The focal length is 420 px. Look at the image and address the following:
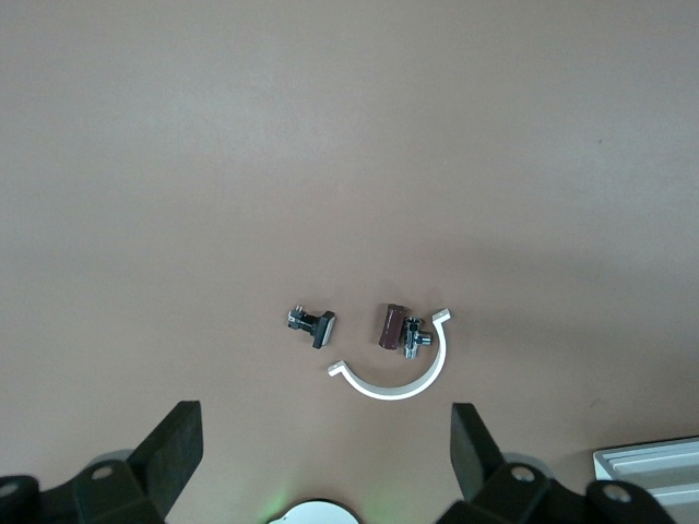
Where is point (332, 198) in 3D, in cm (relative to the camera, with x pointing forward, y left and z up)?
(59.5, 2.9, 9.6)

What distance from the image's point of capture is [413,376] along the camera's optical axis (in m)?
0.643

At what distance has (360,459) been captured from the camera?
676 millimetres

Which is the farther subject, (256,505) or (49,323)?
(256,505)

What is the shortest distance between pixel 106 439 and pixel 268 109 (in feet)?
1.948

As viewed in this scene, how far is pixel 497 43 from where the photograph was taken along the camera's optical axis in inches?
21.32

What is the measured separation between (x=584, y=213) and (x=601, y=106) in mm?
140

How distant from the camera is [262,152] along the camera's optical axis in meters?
0.587

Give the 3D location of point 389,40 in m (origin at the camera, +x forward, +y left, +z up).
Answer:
(0.548, -0.047, 0.294)

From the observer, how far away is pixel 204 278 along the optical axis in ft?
2.067

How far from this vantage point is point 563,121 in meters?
0.556

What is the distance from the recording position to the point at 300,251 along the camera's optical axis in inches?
24.15

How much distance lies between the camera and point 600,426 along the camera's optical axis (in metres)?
0.642

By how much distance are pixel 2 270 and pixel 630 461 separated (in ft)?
3.260

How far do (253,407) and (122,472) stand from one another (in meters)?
0.597

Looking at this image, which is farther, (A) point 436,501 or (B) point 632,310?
(A) point 436,501
